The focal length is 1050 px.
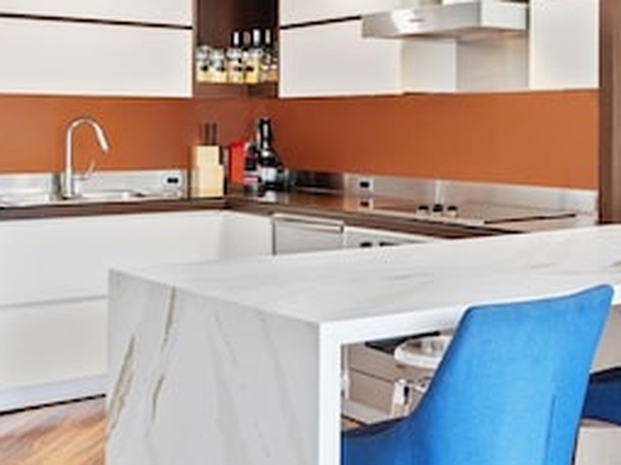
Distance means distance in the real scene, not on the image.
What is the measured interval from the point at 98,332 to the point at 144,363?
2922mm

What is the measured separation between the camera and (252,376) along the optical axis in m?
1.91

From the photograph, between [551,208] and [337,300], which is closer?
[337,300]

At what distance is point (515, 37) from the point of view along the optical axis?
4.33 meters

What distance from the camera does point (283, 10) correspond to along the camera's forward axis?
17.7 feet

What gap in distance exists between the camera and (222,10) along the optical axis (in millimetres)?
5923

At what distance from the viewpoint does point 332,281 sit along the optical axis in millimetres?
2205

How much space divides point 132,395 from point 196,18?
3802mm

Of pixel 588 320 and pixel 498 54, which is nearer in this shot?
pixel 588 320

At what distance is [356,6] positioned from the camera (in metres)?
4.89

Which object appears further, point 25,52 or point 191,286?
point 25,52

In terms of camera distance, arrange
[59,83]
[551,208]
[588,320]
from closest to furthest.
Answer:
1. [588,320]
2. [551,208]
3. [59,83]

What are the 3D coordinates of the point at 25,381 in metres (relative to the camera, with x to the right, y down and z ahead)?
(-1.25, 0.65, 4.91)

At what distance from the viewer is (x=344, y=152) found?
5.60 m

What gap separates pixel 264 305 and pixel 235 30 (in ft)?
14.0

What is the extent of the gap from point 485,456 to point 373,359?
2.48 metres

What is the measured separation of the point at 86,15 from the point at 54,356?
1613 millimetres

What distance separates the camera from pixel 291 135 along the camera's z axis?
597 cm

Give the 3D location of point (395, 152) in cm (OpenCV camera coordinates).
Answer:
(43, -41, 529)

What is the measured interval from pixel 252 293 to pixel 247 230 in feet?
10.3

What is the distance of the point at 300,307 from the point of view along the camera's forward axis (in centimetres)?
189

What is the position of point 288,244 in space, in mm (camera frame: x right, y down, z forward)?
(-96, 52, 4917)

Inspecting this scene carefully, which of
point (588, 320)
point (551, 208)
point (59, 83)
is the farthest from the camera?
point (59, 83)
